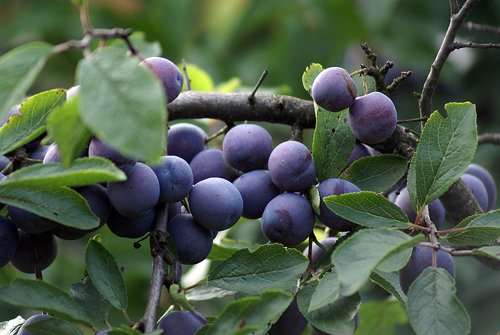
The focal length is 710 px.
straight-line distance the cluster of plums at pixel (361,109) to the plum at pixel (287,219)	6.5 cm.
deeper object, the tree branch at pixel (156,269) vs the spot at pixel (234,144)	The spot at pixel (234,144).
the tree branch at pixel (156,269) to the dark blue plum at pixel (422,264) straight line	12.9 cm.
